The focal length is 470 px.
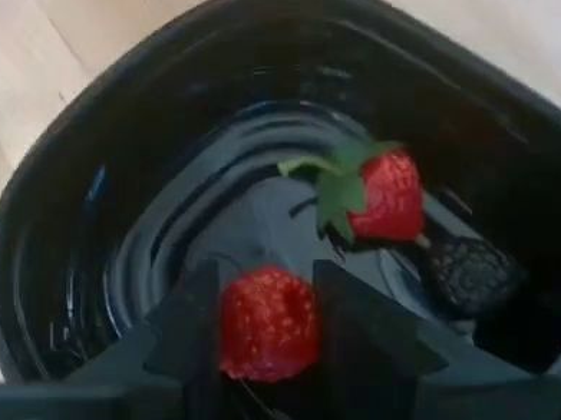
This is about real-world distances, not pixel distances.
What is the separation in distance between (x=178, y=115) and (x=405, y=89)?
7.3 centimetres

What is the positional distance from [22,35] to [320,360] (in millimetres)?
199

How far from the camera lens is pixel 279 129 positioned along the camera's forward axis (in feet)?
0.553

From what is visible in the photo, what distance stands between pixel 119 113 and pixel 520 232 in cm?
12.7

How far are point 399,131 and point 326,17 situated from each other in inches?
1.67

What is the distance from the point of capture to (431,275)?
0.154 metres

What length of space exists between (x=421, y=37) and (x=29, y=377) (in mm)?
142

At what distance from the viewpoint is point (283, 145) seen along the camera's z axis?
0.552 ft

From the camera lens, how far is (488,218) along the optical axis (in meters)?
0.152

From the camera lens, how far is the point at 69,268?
14.8 cm

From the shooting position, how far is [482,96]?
13.6 cm

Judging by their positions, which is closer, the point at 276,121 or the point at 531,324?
the point at 531,324

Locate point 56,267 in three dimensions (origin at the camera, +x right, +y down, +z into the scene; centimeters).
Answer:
(-7.2, 1.8, 14.3)

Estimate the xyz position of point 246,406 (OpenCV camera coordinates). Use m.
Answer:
(-0.011, 0.063, 0.150)

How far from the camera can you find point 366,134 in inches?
6.44

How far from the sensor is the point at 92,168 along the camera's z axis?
14.6 centimetres

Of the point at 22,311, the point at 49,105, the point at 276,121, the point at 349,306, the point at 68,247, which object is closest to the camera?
the point at 349,306

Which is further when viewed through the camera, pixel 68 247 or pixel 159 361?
pixel 68 247

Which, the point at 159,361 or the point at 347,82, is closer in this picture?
the point at 159,361

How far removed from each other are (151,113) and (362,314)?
3.96 inches

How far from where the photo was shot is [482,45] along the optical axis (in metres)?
0.183

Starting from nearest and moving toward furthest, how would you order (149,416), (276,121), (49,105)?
1. (149,416)
2. (276,121)
3. (49,105)

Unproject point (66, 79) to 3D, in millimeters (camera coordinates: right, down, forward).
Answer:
(-94, -57, 196)
